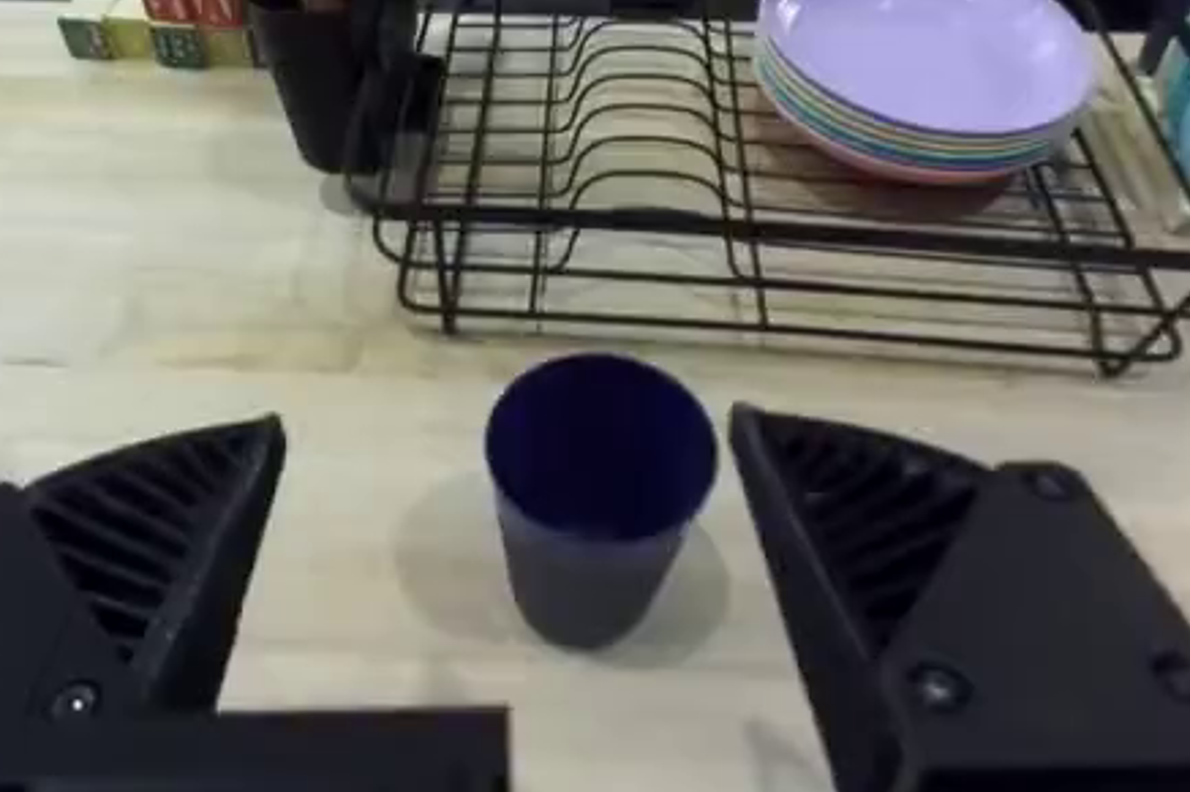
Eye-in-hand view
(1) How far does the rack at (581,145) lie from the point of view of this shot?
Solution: ~58.2 cm
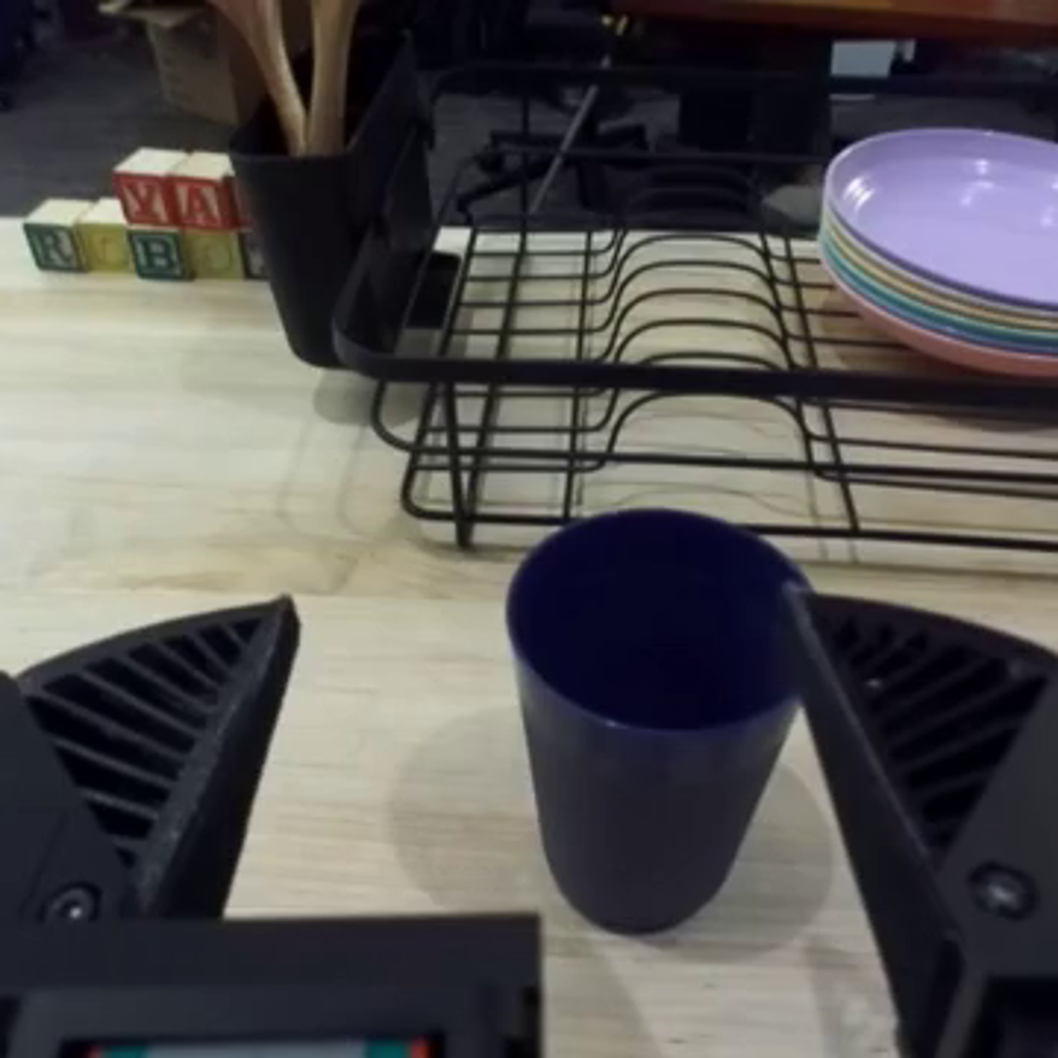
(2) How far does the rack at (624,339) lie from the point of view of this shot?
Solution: ~54.6 cm
